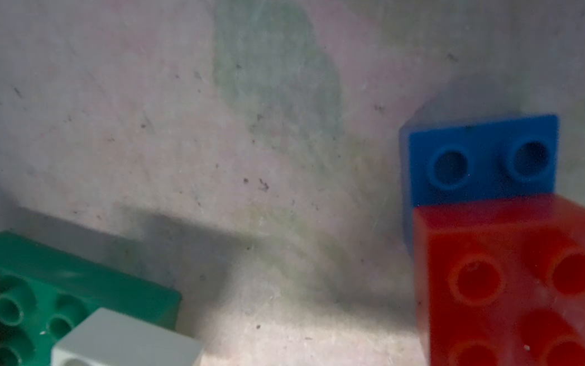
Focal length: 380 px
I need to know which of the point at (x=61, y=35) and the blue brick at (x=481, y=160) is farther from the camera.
the point at (x=61, y=35)
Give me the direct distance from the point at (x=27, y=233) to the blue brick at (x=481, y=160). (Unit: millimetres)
140 millimetres
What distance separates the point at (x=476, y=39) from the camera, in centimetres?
9.8 centimetres
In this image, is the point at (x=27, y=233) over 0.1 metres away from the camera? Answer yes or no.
yes
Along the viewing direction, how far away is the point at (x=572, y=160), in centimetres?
9.9 centimetres
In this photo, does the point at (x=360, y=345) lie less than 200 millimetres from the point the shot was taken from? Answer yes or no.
yes
